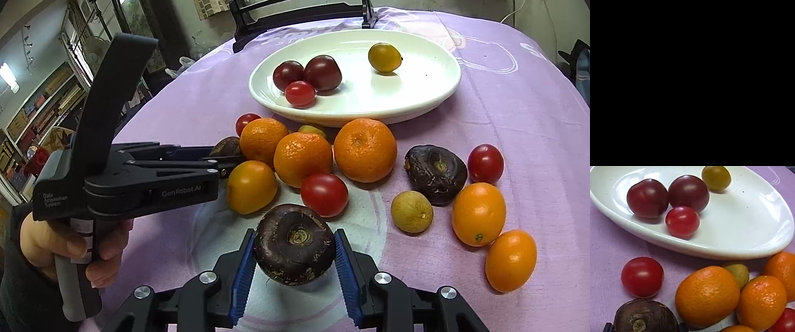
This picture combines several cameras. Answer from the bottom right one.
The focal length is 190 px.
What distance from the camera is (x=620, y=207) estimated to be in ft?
0.608

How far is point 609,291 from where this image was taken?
0.420 feet

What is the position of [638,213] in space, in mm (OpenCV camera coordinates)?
(-48, -34, 163)

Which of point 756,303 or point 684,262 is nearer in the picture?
point 756,303

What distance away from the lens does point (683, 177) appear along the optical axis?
17.8 cm

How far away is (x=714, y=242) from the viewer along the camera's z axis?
0.588 ft

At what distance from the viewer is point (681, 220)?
0.155 metres

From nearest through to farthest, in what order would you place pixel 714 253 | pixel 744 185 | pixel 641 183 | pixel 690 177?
pixel 714 253 → pixel 641 183 → pixel 690 177 → pixel 744 185

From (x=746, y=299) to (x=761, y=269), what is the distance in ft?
0.239

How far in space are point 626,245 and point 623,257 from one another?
0.015 meters

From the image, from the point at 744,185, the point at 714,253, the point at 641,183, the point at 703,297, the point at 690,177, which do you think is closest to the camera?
the point at 703,297

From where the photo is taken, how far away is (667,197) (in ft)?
0.554

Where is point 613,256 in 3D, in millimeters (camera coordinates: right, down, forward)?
(-69, 5, 150)

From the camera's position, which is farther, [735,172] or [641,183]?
[735,172]

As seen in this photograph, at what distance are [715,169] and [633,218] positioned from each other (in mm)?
138

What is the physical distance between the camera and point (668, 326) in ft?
0.330

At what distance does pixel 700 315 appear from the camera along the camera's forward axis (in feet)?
0.347

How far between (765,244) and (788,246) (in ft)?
0.210

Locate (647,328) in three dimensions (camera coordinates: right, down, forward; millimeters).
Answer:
(-25, 46, 96)

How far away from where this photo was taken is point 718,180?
239mm

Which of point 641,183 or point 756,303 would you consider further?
point 641,183

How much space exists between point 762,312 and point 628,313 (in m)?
0.088

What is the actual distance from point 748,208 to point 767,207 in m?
0.035
